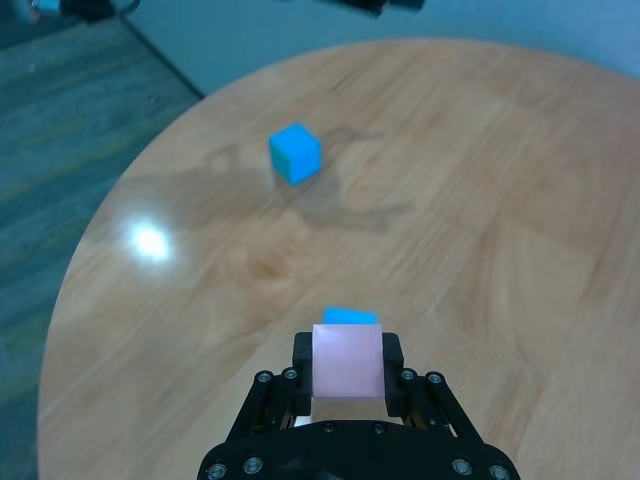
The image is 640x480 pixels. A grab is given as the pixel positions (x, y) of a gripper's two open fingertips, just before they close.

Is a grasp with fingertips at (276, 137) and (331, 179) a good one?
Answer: Yes

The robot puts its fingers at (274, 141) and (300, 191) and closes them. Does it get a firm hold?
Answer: Yes

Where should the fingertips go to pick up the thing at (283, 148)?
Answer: [[263, 141], [312, 194]]

